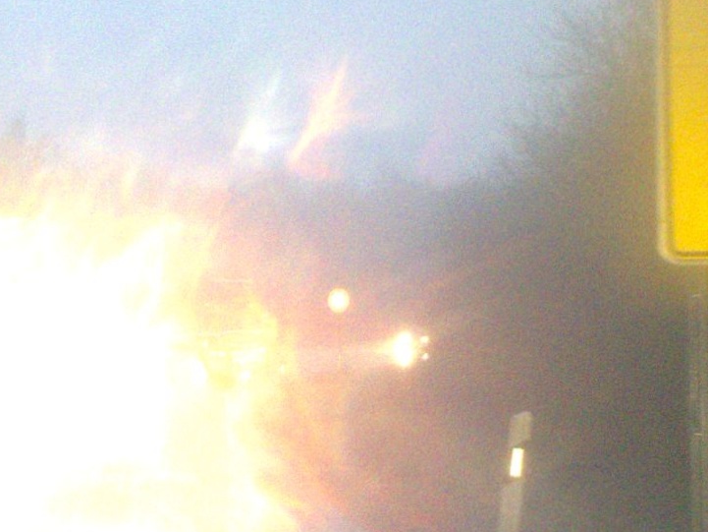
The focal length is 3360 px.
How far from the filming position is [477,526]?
1992 cm

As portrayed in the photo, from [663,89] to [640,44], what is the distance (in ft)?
0.98

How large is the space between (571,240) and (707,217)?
799 mm

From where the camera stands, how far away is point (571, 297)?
20.0 meters

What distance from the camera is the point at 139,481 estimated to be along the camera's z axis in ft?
95.0

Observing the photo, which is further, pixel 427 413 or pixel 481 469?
pixel 481 469

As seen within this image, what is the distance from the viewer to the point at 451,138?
65.4ft

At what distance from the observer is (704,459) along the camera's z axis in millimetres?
19889

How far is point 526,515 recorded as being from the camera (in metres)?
21.5

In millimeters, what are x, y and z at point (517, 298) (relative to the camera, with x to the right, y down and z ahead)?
(967, 194, 20000)

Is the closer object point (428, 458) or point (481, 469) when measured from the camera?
point (428, 458)

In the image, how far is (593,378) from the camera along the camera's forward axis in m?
20.0

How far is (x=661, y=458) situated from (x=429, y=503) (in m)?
1.39

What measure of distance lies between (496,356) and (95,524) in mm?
9632

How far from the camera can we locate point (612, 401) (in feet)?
65.4

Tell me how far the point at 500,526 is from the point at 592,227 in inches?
72.0

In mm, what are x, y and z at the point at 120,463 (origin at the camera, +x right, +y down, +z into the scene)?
(-2018, 1692, 29029)

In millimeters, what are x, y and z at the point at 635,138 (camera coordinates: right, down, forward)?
(1645, -744, 19913)

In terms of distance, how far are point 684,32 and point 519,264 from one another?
1646 millimetres

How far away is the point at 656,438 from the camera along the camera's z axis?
19.9m

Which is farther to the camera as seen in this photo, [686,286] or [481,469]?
[481,469]
